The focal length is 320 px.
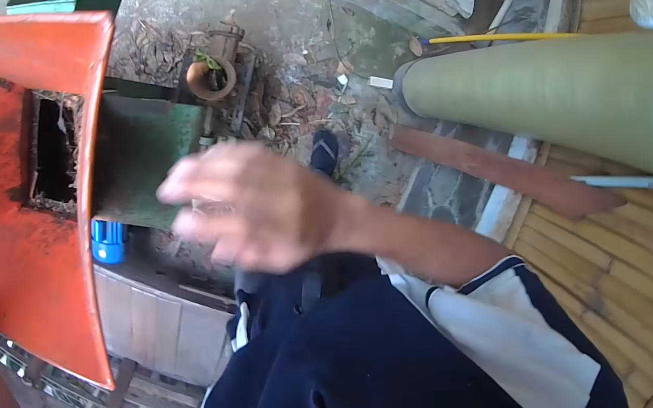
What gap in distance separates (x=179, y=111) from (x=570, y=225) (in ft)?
2.844

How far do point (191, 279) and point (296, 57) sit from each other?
115.2 cm

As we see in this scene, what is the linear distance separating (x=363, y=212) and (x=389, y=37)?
1264 mm

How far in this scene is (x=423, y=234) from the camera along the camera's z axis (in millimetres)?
339

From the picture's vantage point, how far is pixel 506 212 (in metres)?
0.828

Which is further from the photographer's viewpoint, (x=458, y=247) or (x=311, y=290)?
(x=311, y=290)

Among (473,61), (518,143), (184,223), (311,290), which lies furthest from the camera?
(518,143)

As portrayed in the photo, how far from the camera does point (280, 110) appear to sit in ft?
4.216

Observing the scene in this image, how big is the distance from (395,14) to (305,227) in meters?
1.284

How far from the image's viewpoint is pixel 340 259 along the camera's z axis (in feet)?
1.589

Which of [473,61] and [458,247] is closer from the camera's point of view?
[458,247]

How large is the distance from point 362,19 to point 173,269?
146.3 centimetres

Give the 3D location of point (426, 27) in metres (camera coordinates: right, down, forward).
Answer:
(0.433, -0.743, 1.177)

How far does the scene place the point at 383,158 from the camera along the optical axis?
58.15 inches

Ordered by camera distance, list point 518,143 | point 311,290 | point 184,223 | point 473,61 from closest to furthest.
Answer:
point 184,223
point 311,290
point 473,61
point 518,143

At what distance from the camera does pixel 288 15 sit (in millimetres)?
1204

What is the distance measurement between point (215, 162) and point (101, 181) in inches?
11.88

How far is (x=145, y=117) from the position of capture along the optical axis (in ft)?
1.312

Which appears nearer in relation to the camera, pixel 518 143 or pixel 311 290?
pixel 311 290

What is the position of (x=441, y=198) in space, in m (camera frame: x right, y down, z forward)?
(0.446, -0.016, 1.193)

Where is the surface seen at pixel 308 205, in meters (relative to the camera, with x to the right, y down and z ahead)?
(-0.014, 0.001, 0.258)

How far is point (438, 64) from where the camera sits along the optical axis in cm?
89.2

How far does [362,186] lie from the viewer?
4.896ft
